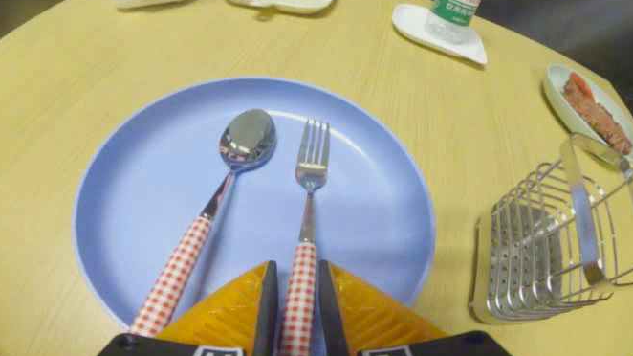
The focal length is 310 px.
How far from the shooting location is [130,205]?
170 mm

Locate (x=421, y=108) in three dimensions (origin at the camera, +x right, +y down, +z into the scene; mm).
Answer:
(99, -72, 276)

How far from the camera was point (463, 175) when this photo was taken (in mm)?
237

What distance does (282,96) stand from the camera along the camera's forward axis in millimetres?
226

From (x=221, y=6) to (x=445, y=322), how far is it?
17.99 inches

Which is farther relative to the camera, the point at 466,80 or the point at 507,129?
the point at 466,80

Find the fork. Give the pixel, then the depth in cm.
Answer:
(305, 236), 16.6 cm

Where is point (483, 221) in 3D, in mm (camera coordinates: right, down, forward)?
(119, 39, 201)

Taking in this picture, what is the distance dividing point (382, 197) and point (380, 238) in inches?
1.28

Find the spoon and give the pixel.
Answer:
(209, 217)

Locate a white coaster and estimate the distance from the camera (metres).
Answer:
(416, 31), 0.369 metres

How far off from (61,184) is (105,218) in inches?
2.72

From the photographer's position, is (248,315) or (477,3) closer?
(248,315)

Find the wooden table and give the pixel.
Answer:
(4,102)

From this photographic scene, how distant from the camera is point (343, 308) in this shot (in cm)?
10.8

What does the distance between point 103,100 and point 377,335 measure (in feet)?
0.93

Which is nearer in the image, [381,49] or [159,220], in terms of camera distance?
[159,220]

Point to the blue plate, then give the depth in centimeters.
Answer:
(147, 189), 17.9 centimeters

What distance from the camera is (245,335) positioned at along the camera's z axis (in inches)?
3.50

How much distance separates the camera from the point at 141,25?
299 millimetres

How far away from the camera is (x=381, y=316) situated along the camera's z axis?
10.0 cm

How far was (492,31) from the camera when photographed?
1.452ft

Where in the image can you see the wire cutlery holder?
(554,241)
